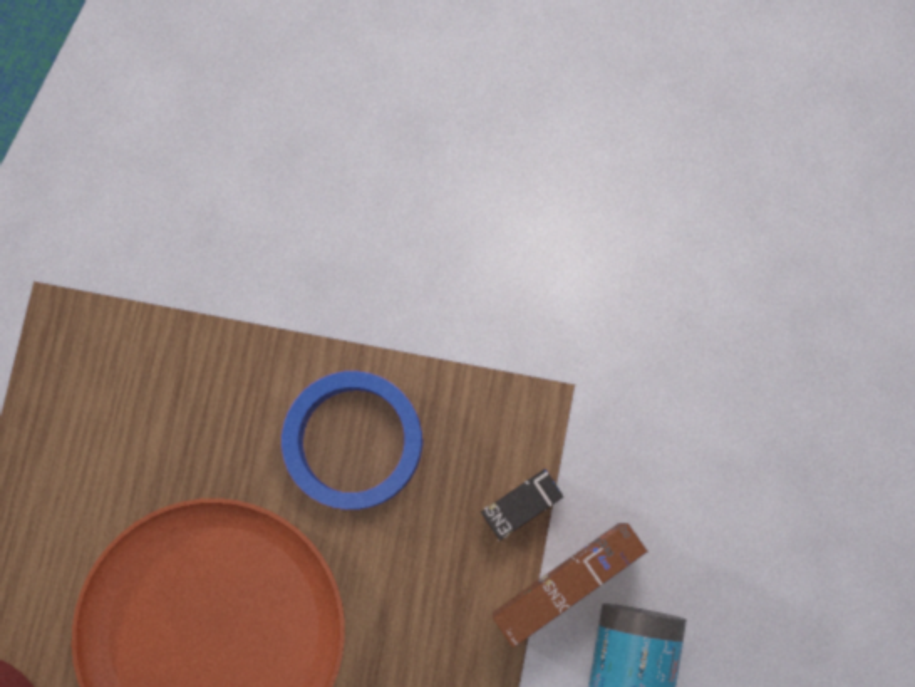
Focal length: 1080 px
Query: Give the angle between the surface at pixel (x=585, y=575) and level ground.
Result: 0°
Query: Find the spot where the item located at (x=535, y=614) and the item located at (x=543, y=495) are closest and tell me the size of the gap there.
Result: 4 centimeters
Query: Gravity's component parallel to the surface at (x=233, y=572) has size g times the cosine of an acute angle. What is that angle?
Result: 90°
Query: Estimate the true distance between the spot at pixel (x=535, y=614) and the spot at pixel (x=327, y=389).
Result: 22 centimeters
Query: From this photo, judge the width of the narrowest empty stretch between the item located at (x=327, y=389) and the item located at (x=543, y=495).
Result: 6 centimeters
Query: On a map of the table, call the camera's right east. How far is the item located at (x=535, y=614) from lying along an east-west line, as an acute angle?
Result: 34°
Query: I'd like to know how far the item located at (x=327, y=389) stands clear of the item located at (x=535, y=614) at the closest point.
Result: 11 centimeters
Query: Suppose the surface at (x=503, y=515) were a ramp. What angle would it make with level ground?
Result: 0°
